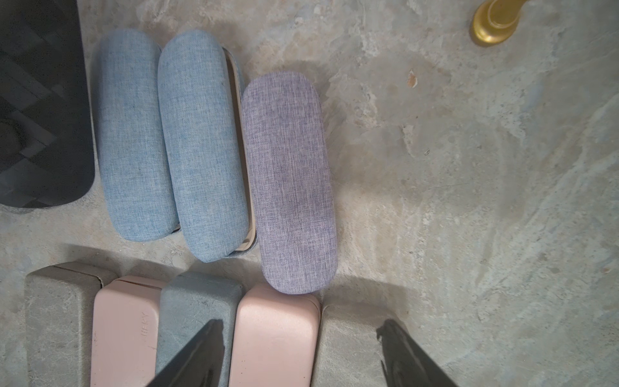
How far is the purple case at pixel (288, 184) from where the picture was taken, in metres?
0.159 m
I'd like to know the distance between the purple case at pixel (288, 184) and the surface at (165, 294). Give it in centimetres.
13.6 cm
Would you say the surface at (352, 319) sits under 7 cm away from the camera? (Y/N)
N
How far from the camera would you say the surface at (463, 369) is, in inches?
7.4 in
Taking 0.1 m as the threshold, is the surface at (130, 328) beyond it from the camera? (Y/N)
Y
